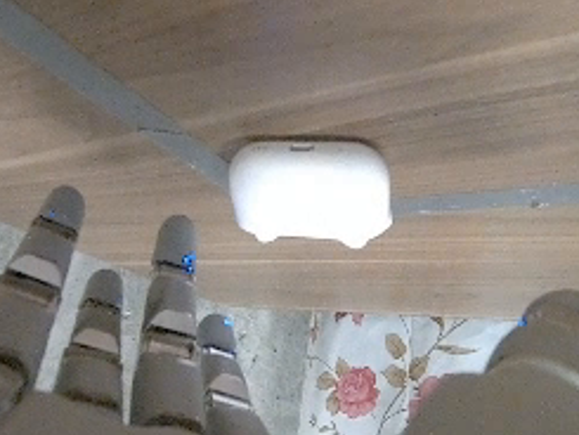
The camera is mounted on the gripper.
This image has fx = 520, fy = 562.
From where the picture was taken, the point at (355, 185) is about 18.6 centimetres away.
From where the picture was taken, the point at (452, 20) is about 13.5 centimetres away.
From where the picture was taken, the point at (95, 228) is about 34.3 centimetres away.
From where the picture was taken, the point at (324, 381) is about 53.9 centimetres away.
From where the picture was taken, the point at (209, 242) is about 34.1 centimetres away.
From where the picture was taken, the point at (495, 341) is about 45.7 centimetres away.
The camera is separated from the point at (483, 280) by 34.3 centimetres.
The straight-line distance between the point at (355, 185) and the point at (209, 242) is 17.3 centimetres.
